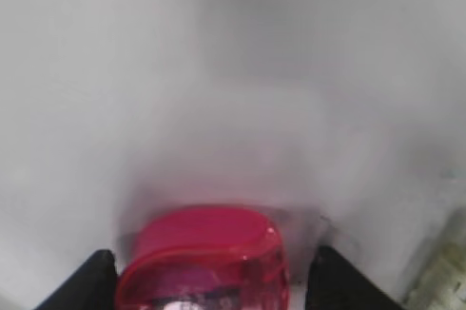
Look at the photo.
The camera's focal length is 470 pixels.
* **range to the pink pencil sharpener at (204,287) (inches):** 4.2
